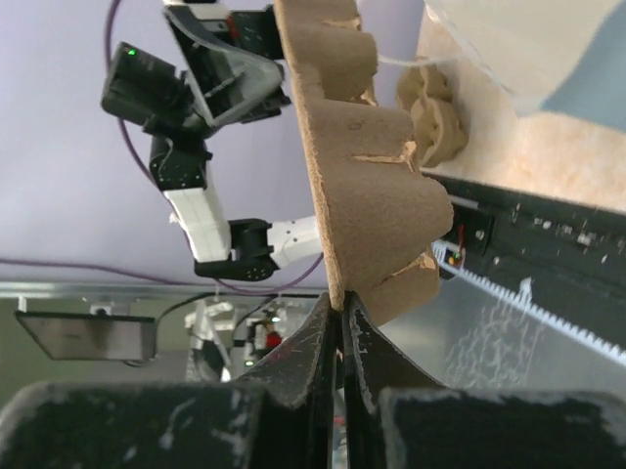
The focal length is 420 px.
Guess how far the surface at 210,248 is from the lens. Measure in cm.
approx. 62.7 centimetres
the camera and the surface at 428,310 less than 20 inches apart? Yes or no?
no
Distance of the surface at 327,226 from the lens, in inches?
approx. 4.7 inches
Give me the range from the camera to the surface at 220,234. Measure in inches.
approx. 24.1 inches
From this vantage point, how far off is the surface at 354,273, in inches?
approx. 5.1 inches
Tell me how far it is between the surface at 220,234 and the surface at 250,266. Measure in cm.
approx. 9.1 centimetres
